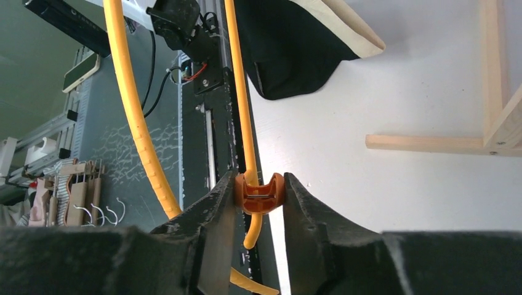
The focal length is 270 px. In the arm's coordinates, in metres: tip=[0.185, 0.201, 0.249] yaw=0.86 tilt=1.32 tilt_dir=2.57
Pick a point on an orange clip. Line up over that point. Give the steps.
Orange clip: pixel (258, 199)
Spot straight below the gripper: (348, 221)
Offset right in the image ~ 0.007 m, after correcting for the viewing angle (in raw pixels, the point is left of the landing spot)
Offset up in the image ~ -0.015 m, after correcting for the viewing angle (in raw pixels, the point is above the landing spot)
Image right, in the arm's axes = (cos(yaw), sin(yaw)) = (cos(0.86), sin(0.86)) = (0.652, 0.758)
Image up, in the arm's axes = (-sin(yaw), cos(yaw)) = (-0.758, 0.652)
Move = offset right * image right + offset up * image up = 0.007 * (0.652, 0.758) + (-0.015) * (-0.758, 0.652) = (0.016, -0.004) m
Target = tip + move = (0.185, 0.201) + (0.016, -0.004) = (0.201, 0.197) m
Length of the move = sqrt(0.016**2 + (-0.004)**2) = 0.016 m
Lined up to begin with (within 0.02 m)? 0.016 < 0.02, so yes
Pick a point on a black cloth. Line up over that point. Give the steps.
Black cloth: pixel (294, 52)
Spot straight below the gripper: (348, 221)
Offset right in the image ~ -0.049 m
Offset up in the image ~ 0.278 m
Image right, in the arm's axes = (cos(yaw), sin(yaw)) = (cos(0.86), sin(0.86)) = (0.652, 0.758)
Image up, in the arm's axes = (-sin(yaw), cos(yaw)) = (-0.758, 0.652)
Move = offset right * image right + offset up * image up = -0.049 * (0.652, 0.758) + 0.278 * (-0.758, 0.652) = (-0.243, 0.144) m
Target = tip + move = (0.185, 0.201) + (-0.243, 0.144) = (-0.058, 0.345) m
Length of the move = sqrt((-0.243)**2 + 0.144**2) = 0.282 m
Lined up to begin with (within 0.02 m)? 0.282 >= 0.02, so no
